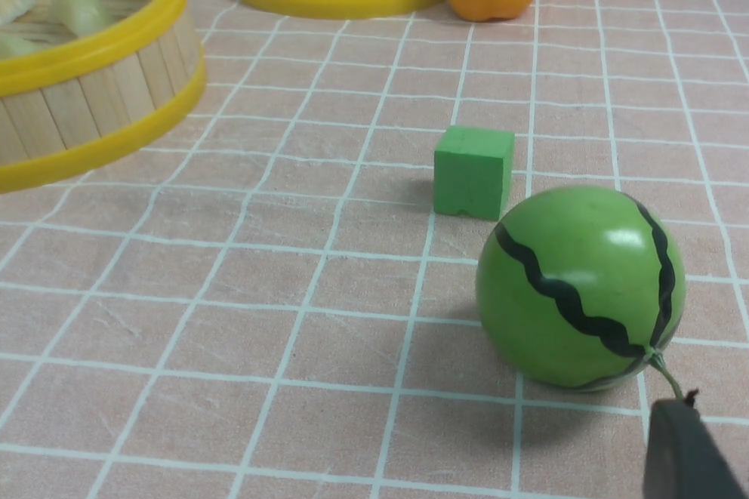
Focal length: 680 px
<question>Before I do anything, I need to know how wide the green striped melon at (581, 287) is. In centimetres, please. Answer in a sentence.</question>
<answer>In reality, the green striped melon at (581, 287) is 7.4 cm wide.</answer>
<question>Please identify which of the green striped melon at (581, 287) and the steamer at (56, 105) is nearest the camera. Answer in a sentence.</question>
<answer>Between the steamer at (56, 105) and the green striped melon at (581, 287), the nearer to the camera turns out to be the green striped melon.</answer>
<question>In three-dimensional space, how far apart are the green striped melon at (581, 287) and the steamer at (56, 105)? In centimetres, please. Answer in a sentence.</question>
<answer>The distance separating the green striped melon at (581, 287) and the steamer at (56, 105) is roughly 29.9 cm.</answer>
